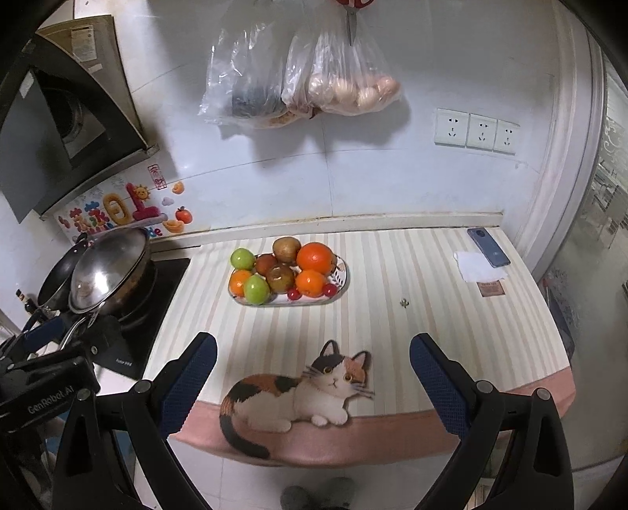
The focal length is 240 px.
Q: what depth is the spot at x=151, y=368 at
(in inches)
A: 17.0 inches
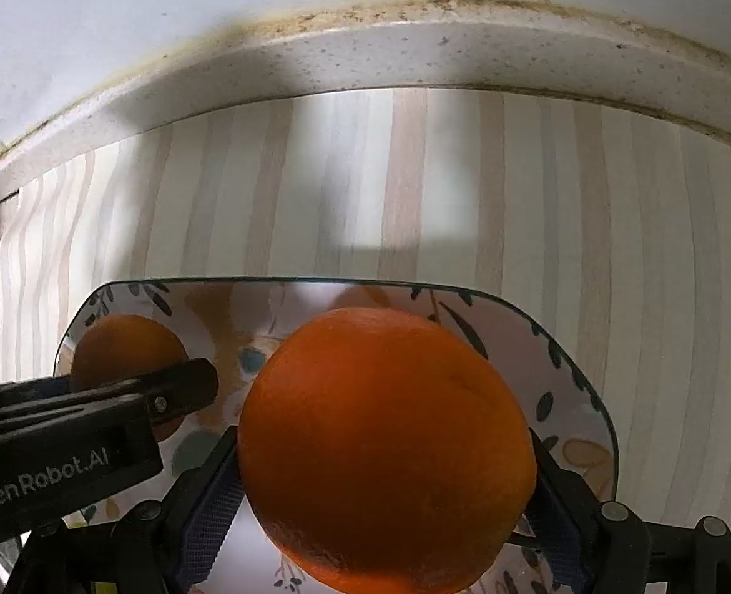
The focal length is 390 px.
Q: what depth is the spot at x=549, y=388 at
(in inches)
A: 4.4 inches
